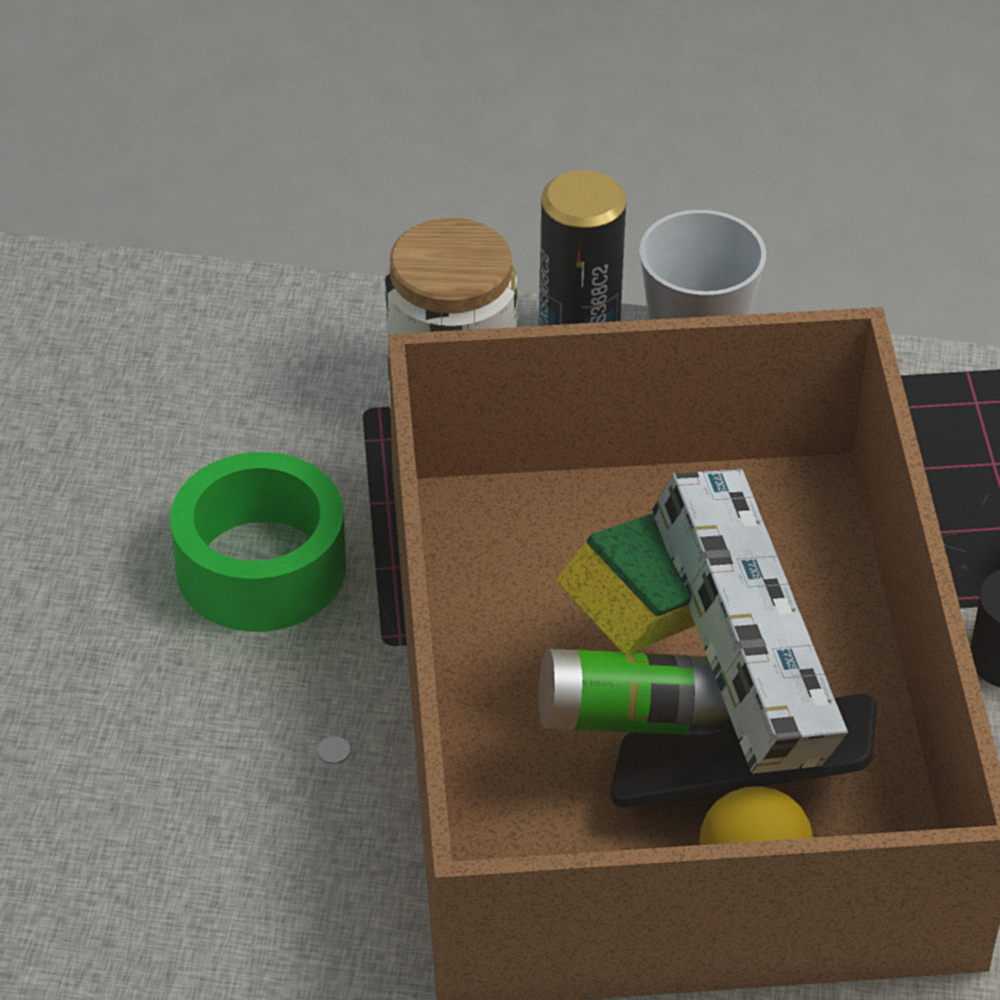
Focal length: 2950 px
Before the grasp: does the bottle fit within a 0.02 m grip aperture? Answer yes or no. No
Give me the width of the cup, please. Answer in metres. 0.08 m
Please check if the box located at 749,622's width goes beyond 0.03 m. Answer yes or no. Yes
